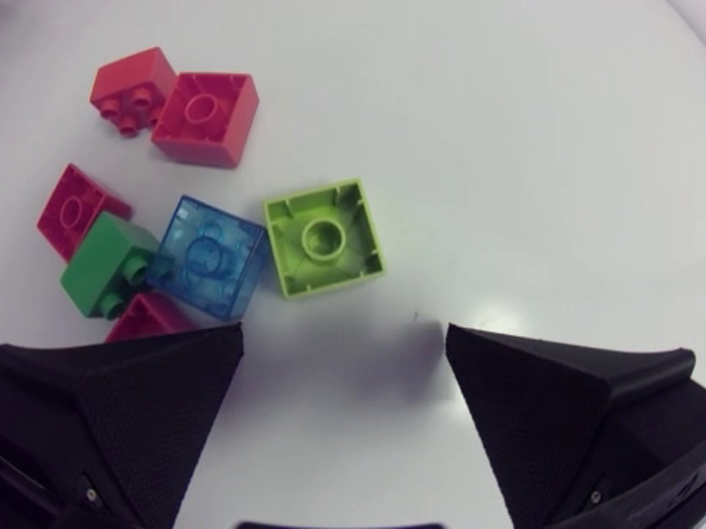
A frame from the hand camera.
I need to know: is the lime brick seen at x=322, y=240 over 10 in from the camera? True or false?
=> False.
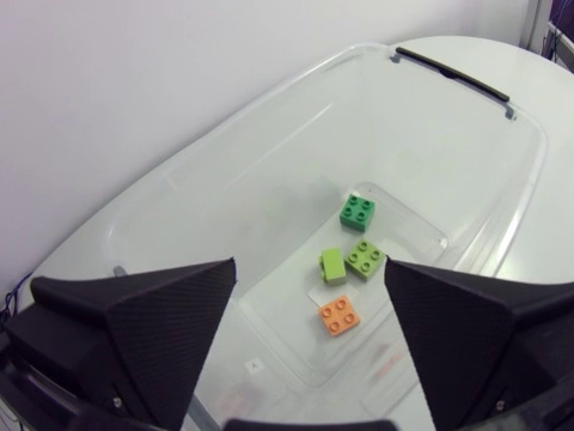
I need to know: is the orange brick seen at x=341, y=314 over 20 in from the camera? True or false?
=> False.
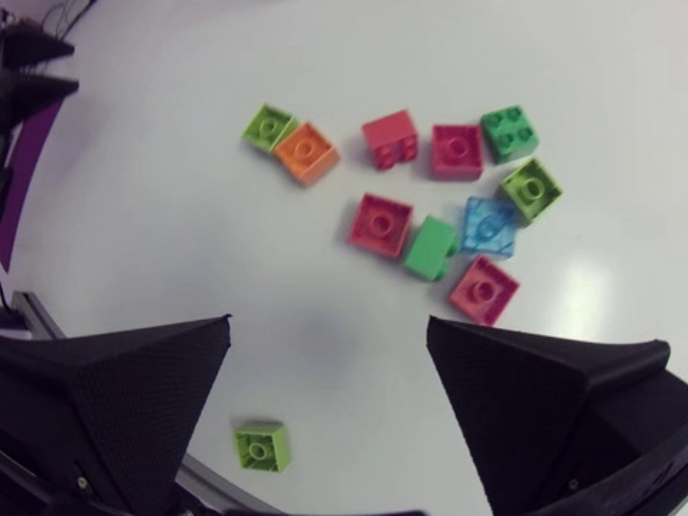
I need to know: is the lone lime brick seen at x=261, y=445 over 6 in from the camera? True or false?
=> True.
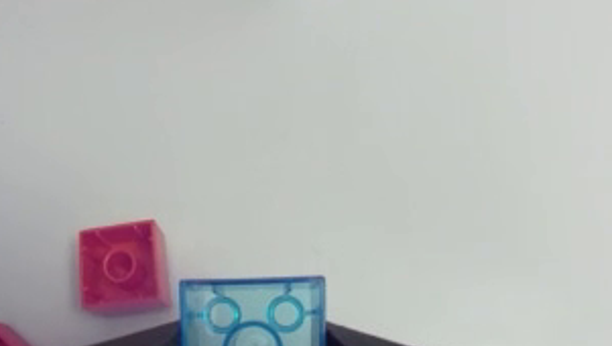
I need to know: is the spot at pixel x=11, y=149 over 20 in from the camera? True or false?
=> False.
